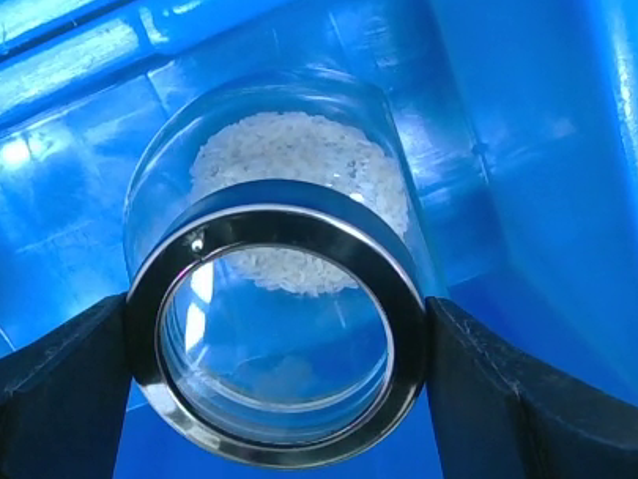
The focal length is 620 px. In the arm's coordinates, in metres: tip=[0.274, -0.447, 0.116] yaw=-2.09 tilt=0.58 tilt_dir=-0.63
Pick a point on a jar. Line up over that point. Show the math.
Jar: at (279, 263)
Spot straight below the gripper: (279, 309)
Gap right in the picture ≈ 0.001 m
Gap up in the picture ≈ 0.013 m
Picture right, in the arm's axes = (cos(yaw), sin(yaw)) = (cos(-2.09), sin(-2.09)) = (-0.496, -0.868)
Picture up, in the arm's axes = (-sin(yaw), cos(yaw)) = (0.868, -0.496)
Move = gap right × picture right + gap up × picture up = 0.001 × (-0.496, -0.868) + 0.013 × (0.868, -0.496) = (0.011, -0.007) m
New position = tip + move = (0.274, -0.447) + (0.011, -0.007) = (0.285, -0.454) m
Distance to move = √(0.011² + (-0.007)²) = 0.013 m
Lined up before moving (within 0.02 m)? 0.013 < 0.02, so yes
